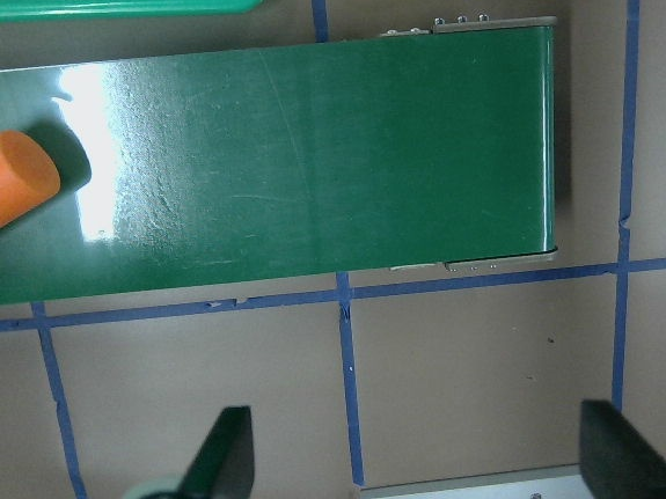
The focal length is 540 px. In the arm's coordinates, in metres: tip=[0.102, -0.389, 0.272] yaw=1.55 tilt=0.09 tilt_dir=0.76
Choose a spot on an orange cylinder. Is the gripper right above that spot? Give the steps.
Orange cylinder: pixel (29, 175)
Spot straight below the gripper: (372, 253)
Offset right in the image ~ -0.205 m
Offset up in the image ~ 0.061 m
Image right, in the arm's axes = (cos(yaw), sin(yaw)) = (cos(1.55), sin(1.55)) = (0.021, 1.000)
Image up, in the arm's axes = (-sin(yaw), cos(yaw)) = (-1.000, 0.021)
Move = offset right * image right + offset up * image up = -0.205 * (0.021, 1.000) + 0.061 * (-1.000, 0.021) = (-0.065, -0.204) m
New position = tip + move = (0.102, -0.389) + (-0.065, -0.204) = (0.037, -0.593) m
Length of the move = sqrt((-0.065)**2 + (-0.204)**2) = 0.214 m
Lined up (within 0.02 m)? 0.214 >= 0.02, so no
